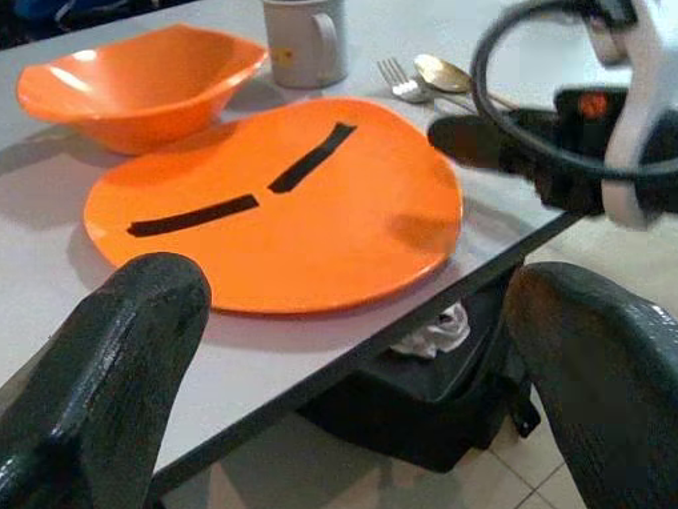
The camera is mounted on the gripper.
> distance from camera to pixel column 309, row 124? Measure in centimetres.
41.7
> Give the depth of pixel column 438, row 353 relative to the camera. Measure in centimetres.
87.9
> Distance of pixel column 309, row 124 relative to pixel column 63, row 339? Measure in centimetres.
36.8
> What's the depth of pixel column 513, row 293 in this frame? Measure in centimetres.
10.7
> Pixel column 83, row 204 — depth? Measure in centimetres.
36.3
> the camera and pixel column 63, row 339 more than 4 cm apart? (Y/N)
Y
